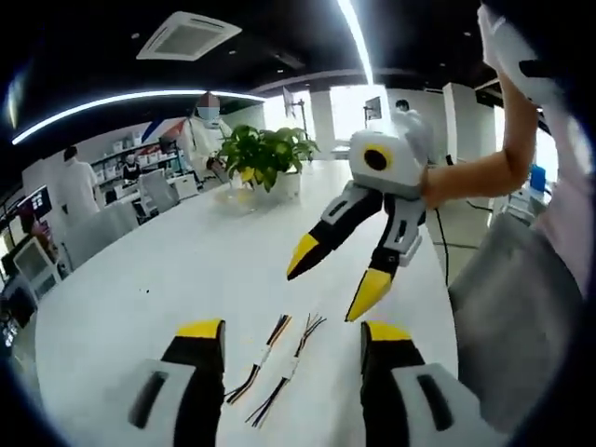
Assess if the point at (266,88) is at a larger distance from the camera than the point at (205,262). Yes.
Depth comparison between the white table at (140,270) and the point at (318,67): which is farther? point at (318,67)
How far does the point at (266,88) sit from the white table at (140,270)? Measure in metres. No need to be exact. Number only. 5.8
Tell me which of the point at (430,120) and the point at (389,149) sits nearer to the lens. point at (389,149)
Identify whichever of the point at (448,130) and the point at (203,214) lies farther from the camera. point at (448,130)
